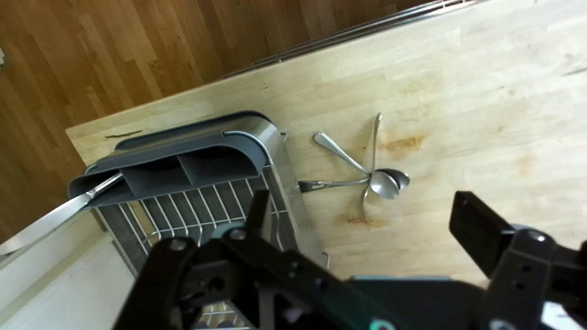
**Question:** closer to camera: the surface at [515, 232] or the silvery knife near [59, 216]? Use a full sentence.
**Answer:** Looking at the surface at [515, 232] and the silvery knife near [59, 216], the camera sits closer to the surface at [515, 232].

**Question:** In this image, is the surface at [36, 39] over 40 inches away from the camera? Reply YES or NO.
**Answer:** YES

**Question:** the surface at [567, 142] further than 34 inches from cam
Reply YES or NO.
**Answer:** NO

**Question:** camera to the surface at [189, 177] distance pls
Use inches. Use a full sentence.
**Answer:** From where the picture was taken, the surface at [189, 177] is about 17.5 inches away.

**Question:** How far from the surface at [567, 142] is the silvery knife near [59, 216]? Use inches. Use a full sentence.
**Answer:** The estimated distance from the surface at [567, 142] to the silvery knife near [59, 216] is 28.8 inches.

**Question:** The surface at [49, 91] or the surface at [185, 118]: which one is nearer the camera? Use a full sentence.
**Answer:** Between the surface at [49, 91] and the surface at [185, 118], the one closer to the camera is the surface at [185, 118].

**Question:** From the camera, how far is the surface at [251, 78]? Use inches. Use a full sentence.
**Answer:** Along the camera's viewing axis, the surface at [251, 78] is 20.5 inches out.

